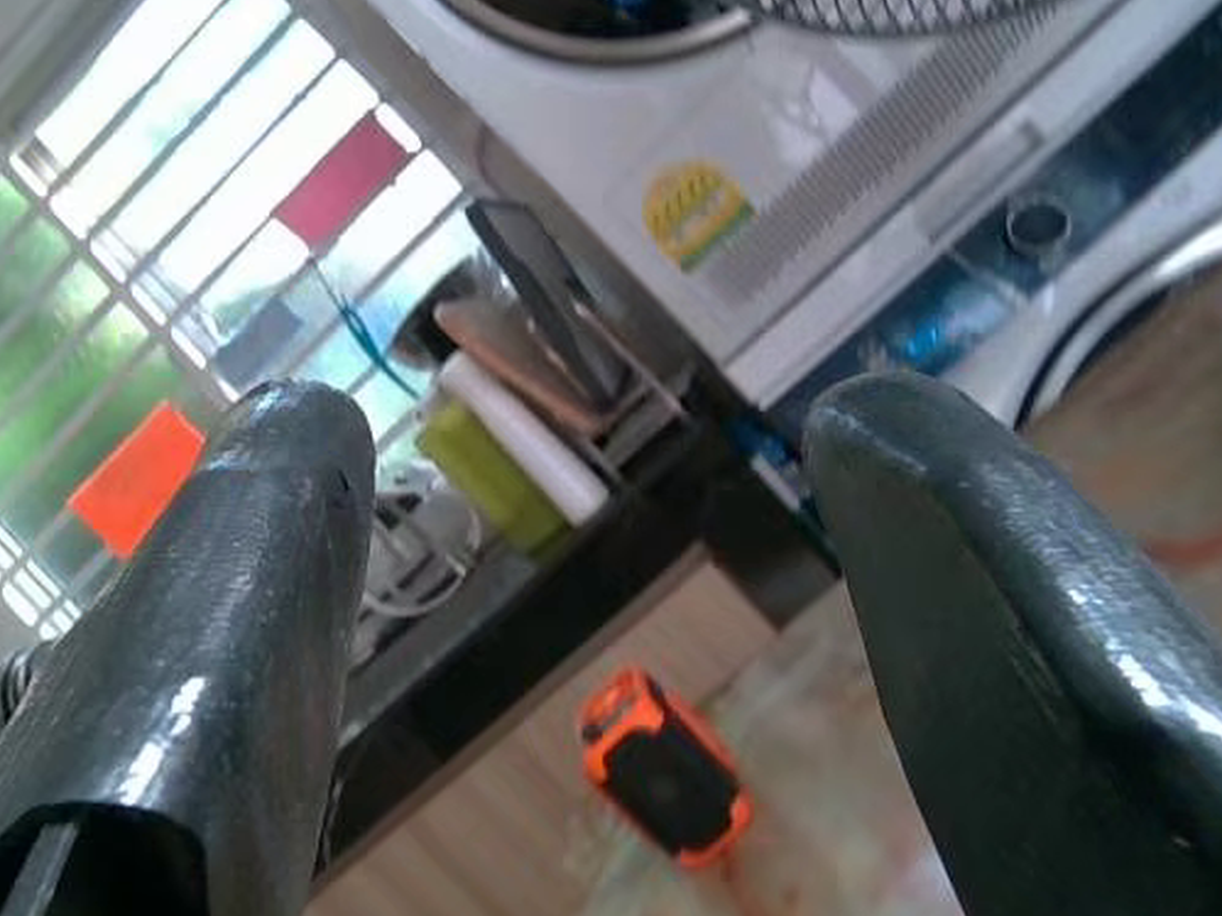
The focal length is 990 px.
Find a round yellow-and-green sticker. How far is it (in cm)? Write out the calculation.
Pixel: (696, 216)
Edges: (655, 241), (727, 172)
Size in the image = √((727 - 655)² + (241 - 172)²) = 100 px
Actual size ≈ 8.7 cm
Distance from the camera = focal length × actual size / size in the image = 990 × 8.7 / 100 = 86.1 cm
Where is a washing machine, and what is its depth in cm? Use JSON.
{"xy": [770, 128], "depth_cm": 85.1}
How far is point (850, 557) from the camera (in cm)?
9.8
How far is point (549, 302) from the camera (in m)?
1.039
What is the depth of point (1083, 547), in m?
0.066
